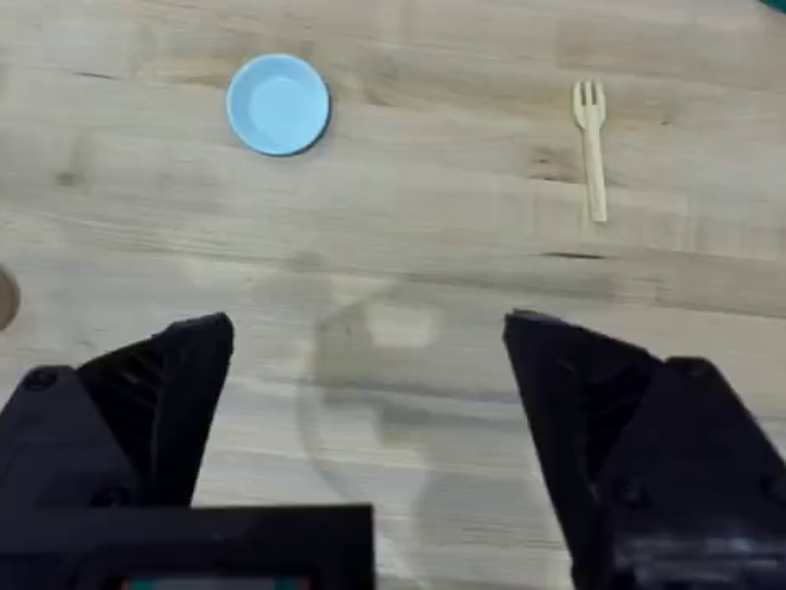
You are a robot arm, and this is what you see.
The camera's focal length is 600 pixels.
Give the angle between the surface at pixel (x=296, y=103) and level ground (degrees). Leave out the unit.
6
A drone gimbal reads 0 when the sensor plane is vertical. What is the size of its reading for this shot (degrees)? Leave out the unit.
85
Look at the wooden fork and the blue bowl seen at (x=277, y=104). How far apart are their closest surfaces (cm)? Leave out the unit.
19.6
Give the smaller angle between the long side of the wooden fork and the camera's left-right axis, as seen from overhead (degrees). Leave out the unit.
89
